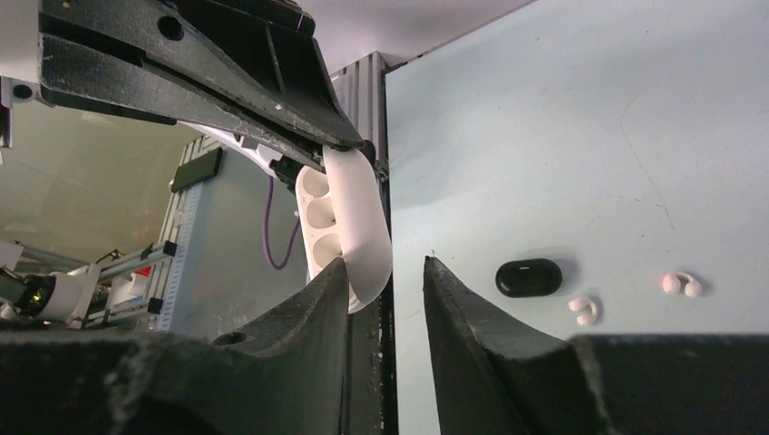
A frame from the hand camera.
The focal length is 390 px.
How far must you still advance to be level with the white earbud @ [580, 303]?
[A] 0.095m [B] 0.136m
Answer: [A] 0.095m
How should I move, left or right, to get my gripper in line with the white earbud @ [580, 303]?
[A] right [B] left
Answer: [A] right
